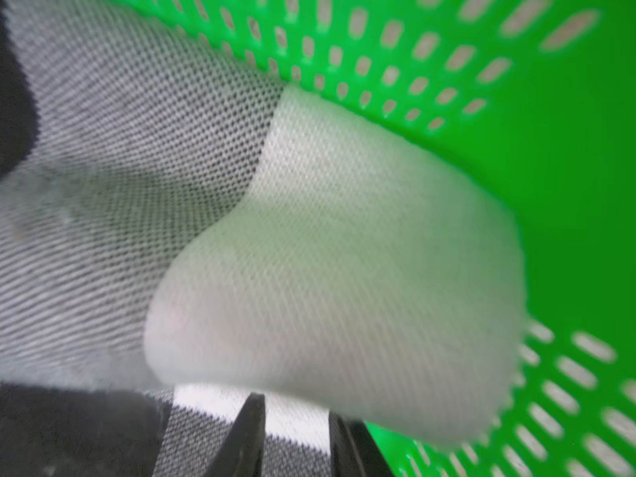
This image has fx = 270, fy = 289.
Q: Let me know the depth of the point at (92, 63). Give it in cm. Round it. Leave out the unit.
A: 8
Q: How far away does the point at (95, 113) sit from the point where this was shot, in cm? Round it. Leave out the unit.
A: 8
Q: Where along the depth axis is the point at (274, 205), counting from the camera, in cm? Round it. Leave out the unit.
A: 10
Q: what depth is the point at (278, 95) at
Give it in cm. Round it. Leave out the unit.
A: 10
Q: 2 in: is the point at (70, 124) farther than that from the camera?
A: Yes.
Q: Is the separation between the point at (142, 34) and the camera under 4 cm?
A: No.
